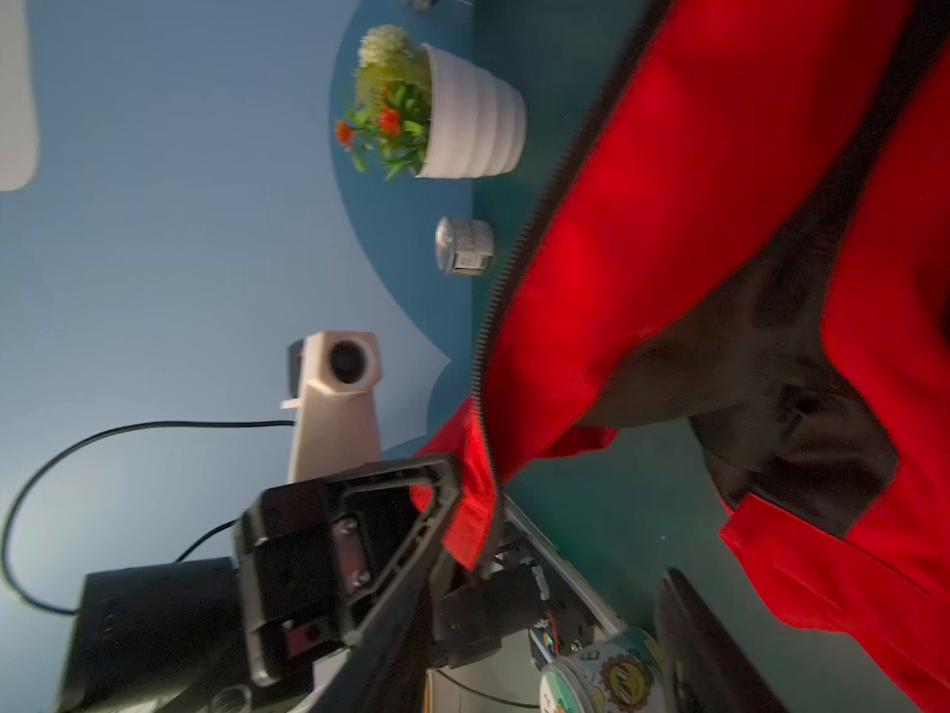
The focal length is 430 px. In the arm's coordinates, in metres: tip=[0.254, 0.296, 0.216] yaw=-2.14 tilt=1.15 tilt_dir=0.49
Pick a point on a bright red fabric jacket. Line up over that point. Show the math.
Bright red fabric jacket: pixel (864, 293)
Going straight down, the gripper lands at: (889, 484)
Error right in the image ≈ 0.017 m (as if seen from straight overhead; perspective puts the point's pixel left of the landing spot)
Error up in the image ≈ 0.066 m
Image right, in the arm's axes = (cos(yaw), sin(yaw)) = (cos(-2.14), sin(-2.14)) = (-0.539, -0.842)
Image up, in the arm's axes = (-sin(yaw), cos(yaw)) = (0.842, -0.539)
Move = error right × image right + error up × image up = 0.017 × (-0.539, -0.842) + 0.066 × (0.842, -0.539) = (0.046, -0.050) m
Goal = tip + move = (0.254, 0.296) + (0.046, -0.050) = (0.300, 0.246) m
Length of the move = √(0.046² + (-0.050)²) = 0.068 m
Already lined up (within 0.02 m)? 0.068 ≥ 0.02, so no
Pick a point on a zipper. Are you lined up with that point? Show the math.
Zipper: pixel (537, 229)
Going straight down, the gripper lands at: (889, 484)
Error right in the image ≈ -0.016 m
Error up in the image ≈ 0.080 m
Image right, in the arm's axes = (cos(yaw), sin(yaw)) = (cos(-2.14), sin(-2.14)) = (-0.539, -0.842)
Image up, in the arm's axes = (-sin(yaw), cos(yaw)) = (0.842, -0.539)
Move = error right × image right + error up × image up = -0.016 × (-0.539, -0.842) + 0.080 × (0.842, -0.539) = (0.076, -0.030) m
Goal = tip + move = (0.254, 0.296) + (0.076, -0.030) = (0.330, 0.266) m
Length of the move = √(0.076² + (-0.030)²) = 0.082 m
Lined up (within 0.02 m)? 0.082 ≥ 0.02, so no
